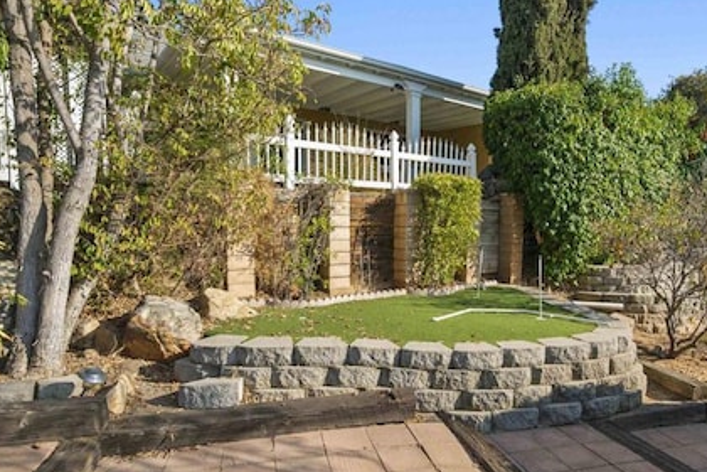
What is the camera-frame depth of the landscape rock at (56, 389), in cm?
353.3
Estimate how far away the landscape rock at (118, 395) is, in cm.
359.2
